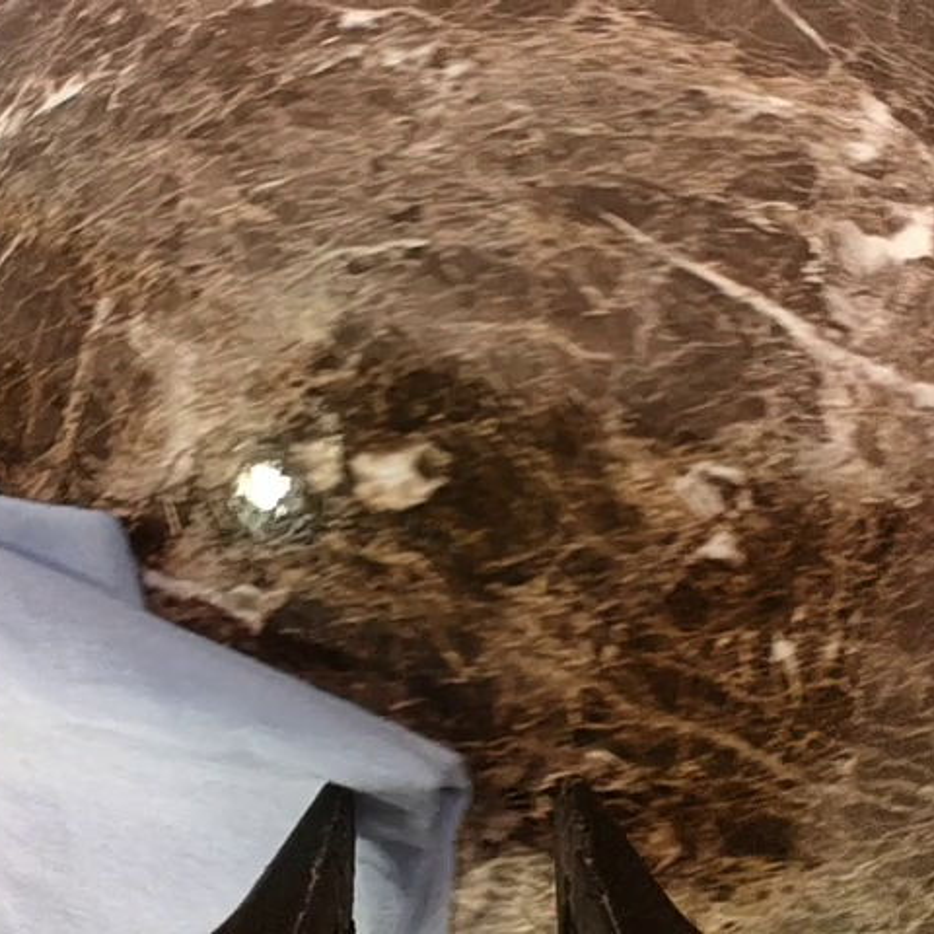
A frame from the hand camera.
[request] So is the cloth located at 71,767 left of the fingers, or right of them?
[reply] left
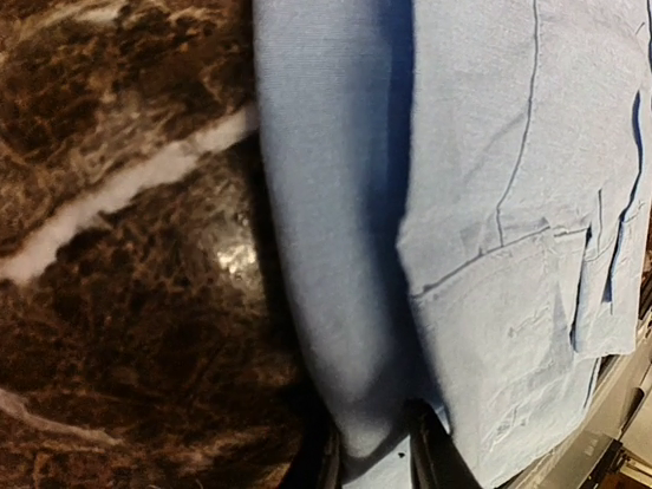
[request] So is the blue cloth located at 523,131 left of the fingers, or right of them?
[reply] right
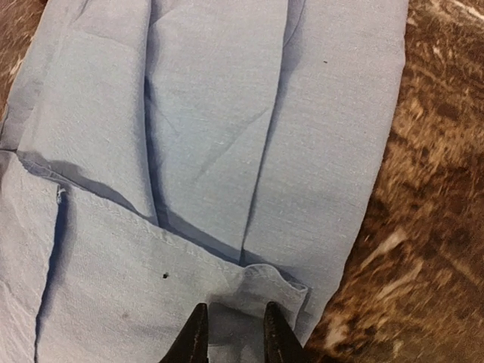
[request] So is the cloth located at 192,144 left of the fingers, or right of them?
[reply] left
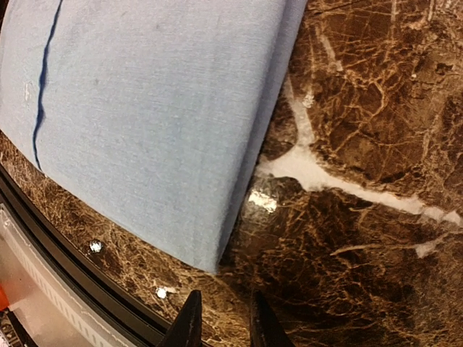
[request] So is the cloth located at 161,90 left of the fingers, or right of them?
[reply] left
